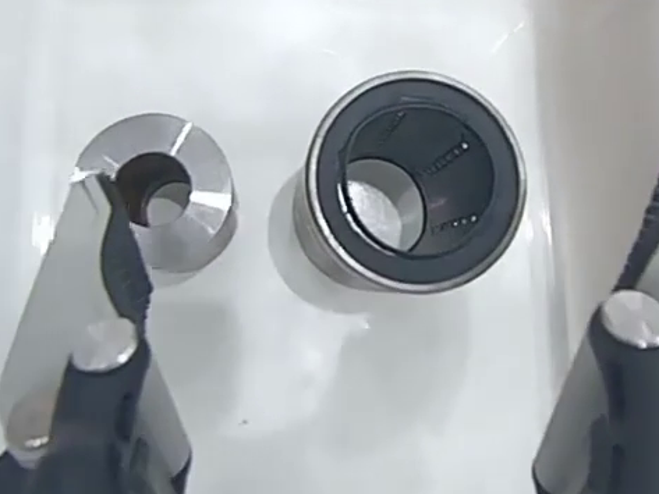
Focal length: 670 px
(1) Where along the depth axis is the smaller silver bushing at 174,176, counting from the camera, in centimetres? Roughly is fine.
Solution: 16 centimetres
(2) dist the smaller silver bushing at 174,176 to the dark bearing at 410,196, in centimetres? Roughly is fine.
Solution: 7 centimetres
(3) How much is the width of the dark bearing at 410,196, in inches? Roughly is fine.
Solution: 2 inches
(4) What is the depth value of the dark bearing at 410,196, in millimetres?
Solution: 203 millimetres
